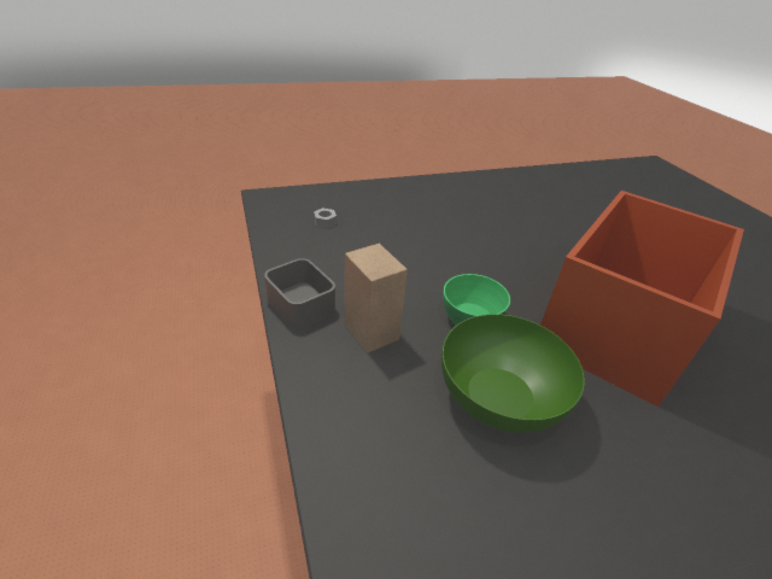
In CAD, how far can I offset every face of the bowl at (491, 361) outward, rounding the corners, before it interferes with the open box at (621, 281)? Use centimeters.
Around 3 cm.
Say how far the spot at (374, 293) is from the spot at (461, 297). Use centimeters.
Around 19 cm.
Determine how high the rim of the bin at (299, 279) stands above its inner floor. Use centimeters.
Around 4 cm.
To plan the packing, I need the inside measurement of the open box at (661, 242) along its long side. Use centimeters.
Around 23 cm.
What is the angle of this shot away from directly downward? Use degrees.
Around 51 deg.
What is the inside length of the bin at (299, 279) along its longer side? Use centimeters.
Around 9 cm.
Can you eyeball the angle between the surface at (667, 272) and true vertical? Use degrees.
Around 0 deg.
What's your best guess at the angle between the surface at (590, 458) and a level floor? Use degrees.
Around 0 deg.
